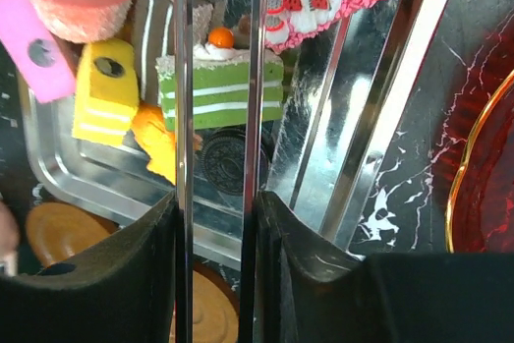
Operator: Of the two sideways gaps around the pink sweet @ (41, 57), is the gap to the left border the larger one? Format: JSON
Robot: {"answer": "no"}
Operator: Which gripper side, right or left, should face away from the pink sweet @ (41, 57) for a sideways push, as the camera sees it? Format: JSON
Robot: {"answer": "right"}
